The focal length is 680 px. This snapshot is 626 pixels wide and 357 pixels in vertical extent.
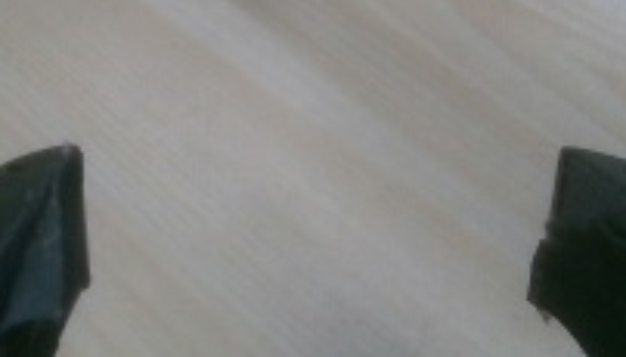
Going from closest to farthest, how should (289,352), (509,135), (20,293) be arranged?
(20,293)
(289,352)
(509,135)

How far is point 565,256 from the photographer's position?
98mm

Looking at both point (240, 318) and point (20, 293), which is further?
point (240, 318)

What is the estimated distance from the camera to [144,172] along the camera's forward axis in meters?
0.176

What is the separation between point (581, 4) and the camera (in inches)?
7.97

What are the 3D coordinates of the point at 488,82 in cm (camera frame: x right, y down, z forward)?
(4.8, -2.7, 18.9)

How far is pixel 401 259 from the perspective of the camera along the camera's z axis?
16.6cm

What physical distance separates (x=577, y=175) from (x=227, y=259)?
3.64 inches

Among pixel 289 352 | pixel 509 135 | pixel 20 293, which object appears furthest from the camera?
pixel 509 135

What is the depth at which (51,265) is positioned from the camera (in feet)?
0.275

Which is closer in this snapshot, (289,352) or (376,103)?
(289,352)

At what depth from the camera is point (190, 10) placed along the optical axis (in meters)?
0.202

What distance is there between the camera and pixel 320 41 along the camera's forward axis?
0.196 m

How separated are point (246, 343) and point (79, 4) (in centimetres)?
11.8

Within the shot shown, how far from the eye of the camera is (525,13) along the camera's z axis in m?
0.201

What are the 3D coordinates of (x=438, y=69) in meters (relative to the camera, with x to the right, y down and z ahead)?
(0.035, -0.031, 0.191)

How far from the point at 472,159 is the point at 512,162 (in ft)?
0.033

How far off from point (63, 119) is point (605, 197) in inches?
5.67

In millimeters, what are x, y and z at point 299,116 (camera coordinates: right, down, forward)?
(-4, -17, 184)

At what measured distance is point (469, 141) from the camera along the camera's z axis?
7.12 inches

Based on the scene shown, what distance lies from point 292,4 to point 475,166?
0.073m

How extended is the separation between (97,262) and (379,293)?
6.9 cm

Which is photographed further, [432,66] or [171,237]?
[432,66]
